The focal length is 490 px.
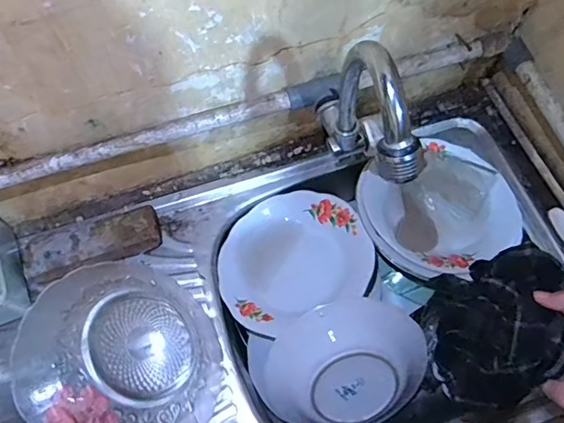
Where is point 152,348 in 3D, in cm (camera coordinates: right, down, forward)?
(-13.4, 14.1, 50.5)

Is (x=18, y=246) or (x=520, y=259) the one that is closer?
(x=520, y=259)

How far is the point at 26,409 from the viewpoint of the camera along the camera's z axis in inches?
17.07

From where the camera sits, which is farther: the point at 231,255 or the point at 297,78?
the point at 231,255

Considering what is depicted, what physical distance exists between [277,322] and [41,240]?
327mm

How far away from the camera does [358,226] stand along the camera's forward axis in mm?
651

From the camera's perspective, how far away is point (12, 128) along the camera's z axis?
52.0cm

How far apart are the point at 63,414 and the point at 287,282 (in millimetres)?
318

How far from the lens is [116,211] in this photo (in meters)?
0.672

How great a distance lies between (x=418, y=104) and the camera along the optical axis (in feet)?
2.452

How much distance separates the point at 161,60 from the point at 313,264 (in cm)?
32.6

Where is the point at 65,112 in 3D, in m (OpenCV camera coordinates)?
(-0.232, -0.106, 0.526)

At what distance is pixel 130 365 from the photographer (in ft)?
1.574

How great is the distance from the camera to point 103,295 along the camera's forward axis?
50.4cm

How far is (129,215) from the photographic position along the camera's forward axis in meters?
0.655

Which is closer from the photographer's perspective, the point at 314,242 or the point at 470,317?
the point at 470,317

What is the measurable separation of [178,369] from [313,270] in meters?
0.227

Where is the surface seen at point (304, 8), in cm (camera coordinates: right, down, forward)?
(2.3, -21.2, 51.2)

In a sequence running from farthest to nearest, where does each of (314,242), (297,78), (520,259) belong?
(314,242) → (297,78) → (520,259)

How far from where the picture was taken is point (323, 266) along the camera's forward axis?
659 mm

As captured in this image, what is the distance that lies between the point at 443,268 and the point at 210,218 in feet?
1.053

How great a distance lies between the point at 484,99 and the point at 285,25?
0.382 meters

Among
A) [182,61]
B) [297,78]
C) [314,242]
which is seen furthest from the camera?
[314,242]
